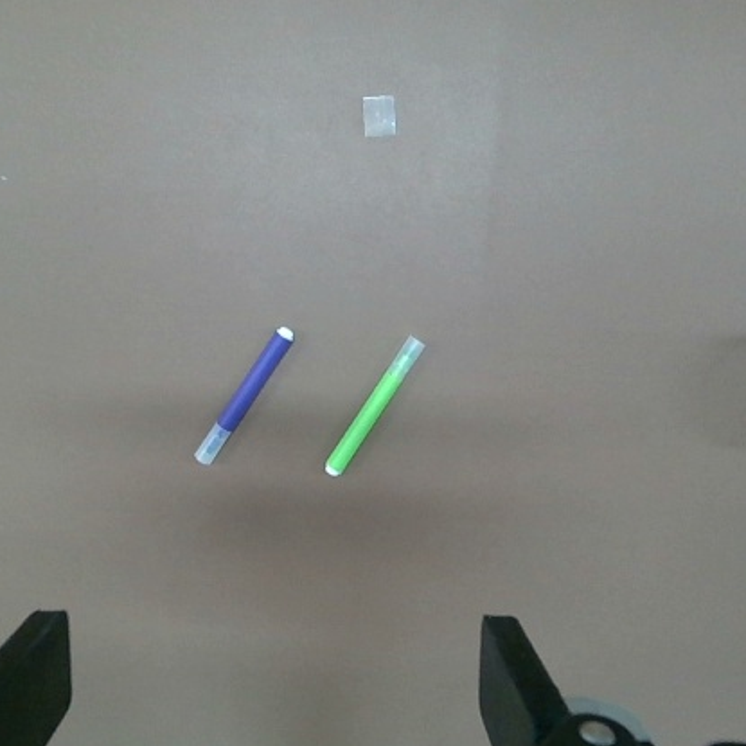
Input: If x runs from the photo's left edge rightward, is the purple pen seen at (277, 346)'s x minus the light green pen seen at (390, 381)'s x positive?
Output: no
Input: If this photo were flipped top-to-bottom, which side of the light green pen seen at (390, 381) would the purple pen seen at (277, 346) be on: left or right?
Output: left
